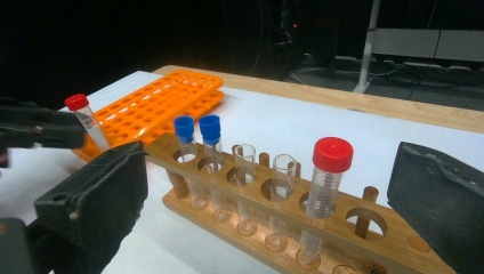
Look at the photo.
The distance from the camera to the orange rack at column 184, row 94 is 407 mm.
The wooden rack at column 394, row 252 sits 131 mm from the camera.
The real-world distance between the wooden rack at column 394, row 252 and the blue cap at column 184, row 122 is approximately 160 mm.
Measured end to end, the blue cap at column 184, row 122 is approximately 21 mm.
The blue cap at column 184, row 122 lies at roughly 197 mm from the camera.
